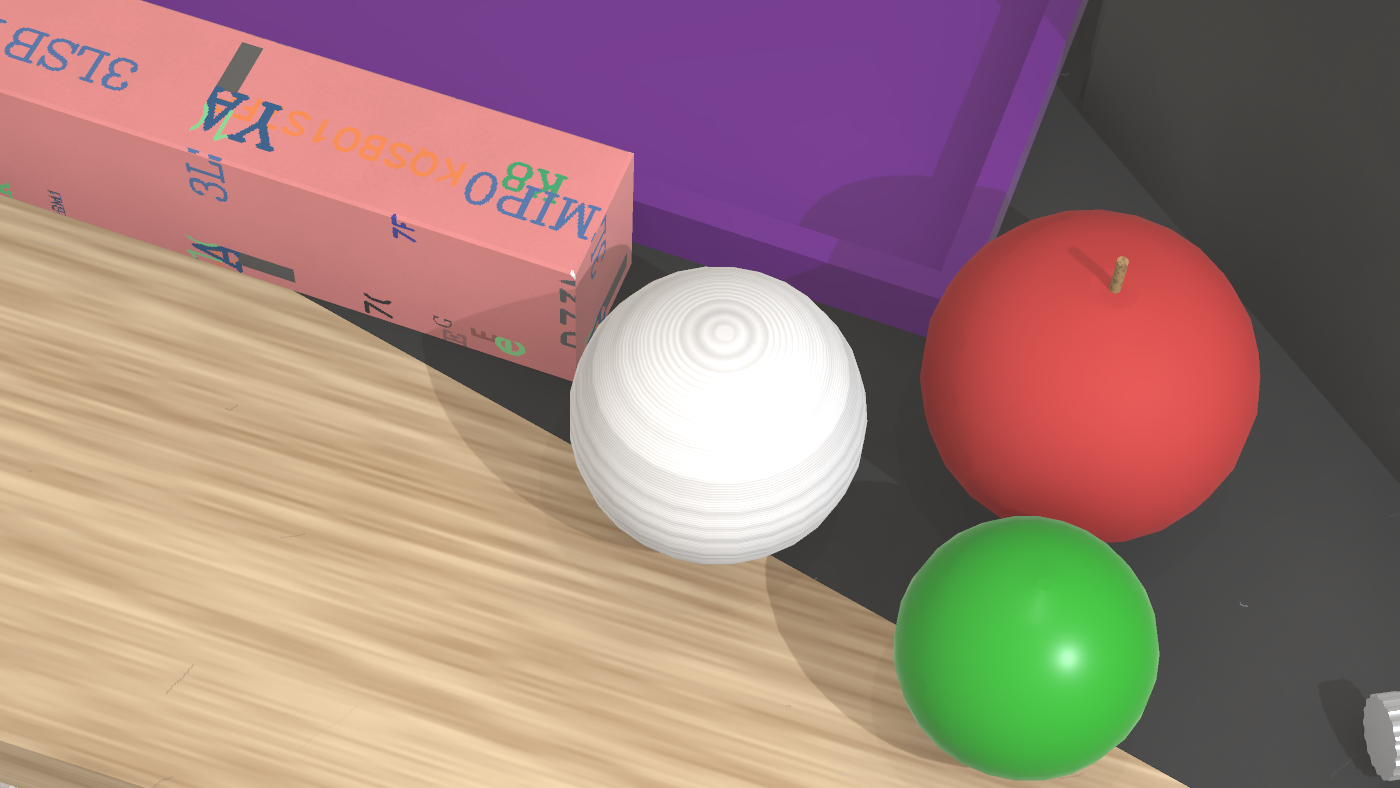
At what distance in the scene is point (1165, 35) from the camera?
633 millimetres

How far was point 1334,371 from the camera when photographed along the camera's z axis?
63.2cm

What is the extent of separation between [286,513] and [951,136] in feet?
0.64

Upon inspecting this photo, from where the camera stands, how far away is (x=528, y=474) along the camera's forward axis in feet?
2.04

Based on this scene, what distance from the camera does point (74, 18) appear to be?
0.63 metres

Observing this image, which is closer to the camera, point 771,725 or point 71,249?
point 771,725

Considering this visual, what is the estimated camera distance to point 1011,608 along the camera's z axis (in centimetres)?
54.4

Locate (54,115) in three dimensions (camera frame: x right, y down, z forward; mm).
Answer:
(-151, -65, 620)

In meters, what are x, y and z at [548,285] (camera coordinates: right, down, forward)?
(-0.035, -0.025, 0.605)

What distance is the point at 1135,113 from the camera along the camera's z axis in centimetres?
66.1

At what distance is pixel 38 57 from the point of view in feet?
2.05

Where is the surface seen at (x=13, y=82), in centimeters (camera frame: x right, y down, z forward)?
(-16.1, -7.3, 62.1)

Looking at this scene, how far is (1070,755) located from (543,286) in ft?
0.53

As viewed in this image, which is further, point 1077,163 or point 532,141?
point 1077,163

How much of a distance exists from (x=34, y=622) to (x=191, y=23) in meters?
0.15

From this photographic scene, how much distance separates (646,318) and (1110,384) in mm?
100

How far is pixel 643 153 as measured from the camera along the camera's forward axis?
0.67m

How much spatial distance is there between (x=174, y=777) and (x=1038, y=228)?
225mm

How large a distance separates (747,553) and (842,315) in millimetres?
91

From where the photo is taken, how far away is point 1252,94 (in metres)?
0.61
